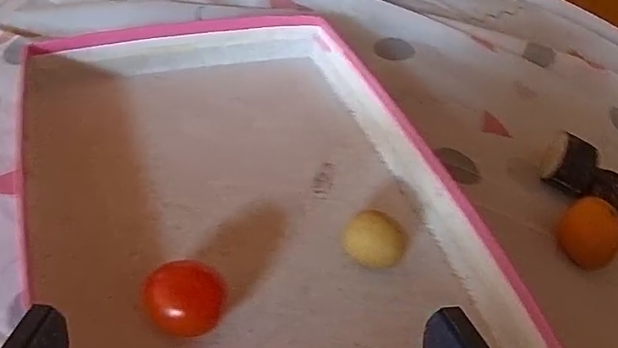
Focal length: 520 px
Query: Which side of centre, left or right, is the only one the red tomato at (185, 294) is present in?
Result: Left.
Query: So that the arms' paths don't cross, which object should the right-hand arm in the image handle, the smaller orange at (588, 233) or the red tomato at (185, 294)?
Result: The smaller orange.
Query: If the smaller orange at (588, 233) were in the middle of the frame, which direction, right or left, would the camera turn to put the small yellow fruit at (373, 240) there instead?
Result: Left.
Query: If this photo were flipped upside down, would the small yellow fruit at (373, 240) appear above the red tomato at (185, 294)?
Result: No.
